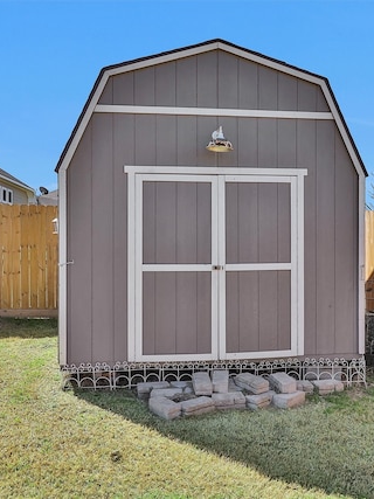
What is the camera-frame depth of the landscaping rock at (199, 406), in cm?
317.7
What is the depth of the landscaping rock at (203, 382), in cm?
344.4
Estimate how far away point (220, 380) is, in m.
3.54
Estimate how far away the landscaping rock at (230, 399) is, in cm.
329.9
